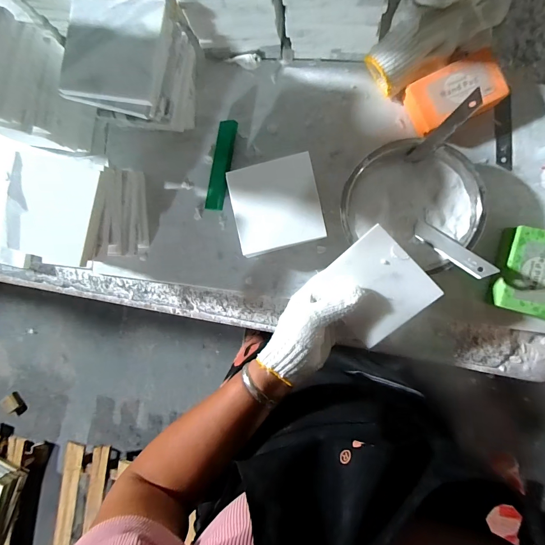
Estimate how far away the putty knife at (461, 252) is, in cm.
35.0
